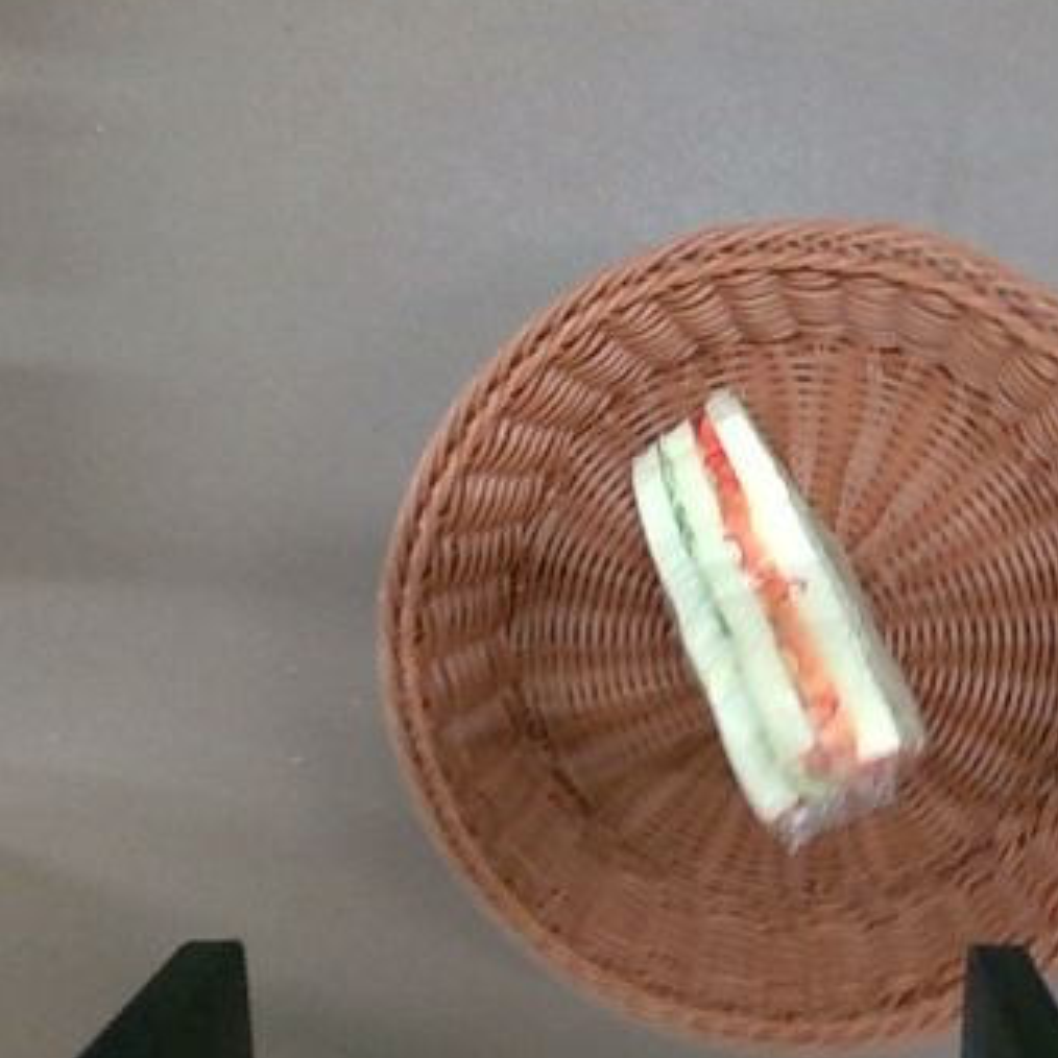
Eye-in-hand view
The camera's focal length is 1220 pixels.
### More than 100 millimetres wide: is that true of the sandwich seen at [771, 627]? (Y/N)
N

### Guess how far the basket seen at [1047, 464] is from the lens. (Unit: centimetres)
44.3 centimetres

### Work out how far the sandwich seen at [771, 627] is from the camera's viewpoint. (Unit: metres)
0.370 metres

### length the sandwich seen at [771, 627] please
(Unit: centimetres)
14.6 centimetres

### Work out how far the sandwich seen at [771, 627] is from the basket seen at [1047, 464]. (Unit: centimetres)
13.9 centimetres

